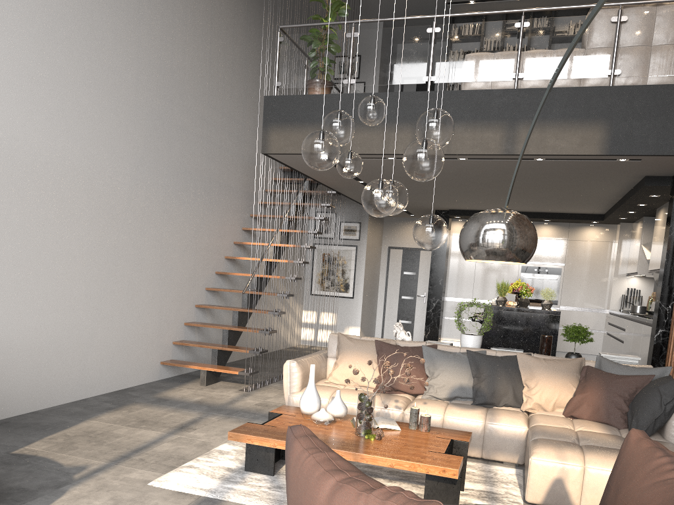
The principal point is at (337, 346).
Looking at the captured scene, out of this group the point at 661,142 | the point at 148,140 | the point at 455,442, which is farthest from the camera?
the point at 148,140

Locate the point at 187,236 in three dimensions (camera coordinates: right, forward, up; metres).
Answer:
(-1.86, 7.17, 1.37)

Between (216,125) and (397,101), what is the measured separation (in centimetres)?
285

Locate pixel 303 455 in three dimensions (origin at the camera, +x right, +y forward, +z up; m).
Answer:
(-0.10, 1.73, -0.33)

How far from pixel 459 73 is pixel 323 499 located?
5.25 metres

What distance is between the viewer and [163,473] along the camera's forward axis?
384 centimetres

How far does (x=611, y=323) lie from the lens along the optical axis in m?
8.99

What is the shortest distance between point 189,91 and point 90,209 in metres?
2.27

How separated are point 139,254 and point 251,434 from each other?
3.50 metres

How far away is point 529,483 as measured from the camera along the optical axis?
12.0 feet

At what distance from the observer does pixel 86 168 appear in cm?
544

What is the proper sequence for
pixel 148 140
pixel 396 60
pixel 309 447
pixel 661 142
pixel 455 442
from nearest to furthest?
1. pixel 309 447
2. pixel 455 442
3. pixel 661 142
4. pixel 396 60
5. pixel 148 140

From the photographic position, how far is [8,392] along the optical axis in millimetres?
4865

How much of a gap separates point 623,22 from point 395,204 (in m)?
3.35

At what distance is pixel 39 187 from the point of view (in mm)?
4944

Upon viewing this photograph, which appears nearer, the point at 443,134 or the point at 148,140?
the point at 443,134

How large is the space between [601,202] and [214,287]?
215 inches

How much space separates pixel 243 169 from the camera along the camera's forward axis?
8.35 m

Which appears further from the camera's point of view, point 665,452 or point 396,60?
point 396,60

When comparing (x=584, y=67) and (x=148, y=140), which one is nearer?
(x=584, y=67)

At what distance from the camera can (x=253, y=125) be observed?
8488mm

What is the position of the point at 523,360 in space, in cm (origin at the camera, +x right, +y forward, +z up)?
(162, 500, -12)

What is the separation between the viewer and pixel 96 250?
18.6ft
